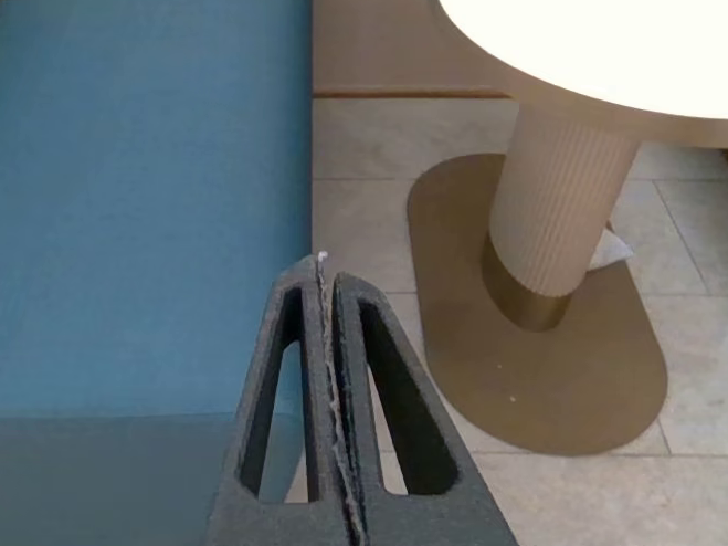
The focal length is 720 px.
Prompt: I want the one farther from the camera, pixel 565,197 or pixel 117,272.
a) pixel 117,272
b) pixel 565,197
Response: b) pixel 565,197

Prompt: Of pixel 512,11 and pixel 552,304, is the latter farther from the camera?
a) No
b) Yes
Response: b) Yes

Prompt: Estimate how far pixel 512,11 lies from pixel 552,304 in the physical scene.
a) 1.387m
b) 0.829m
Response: b) 0.829m

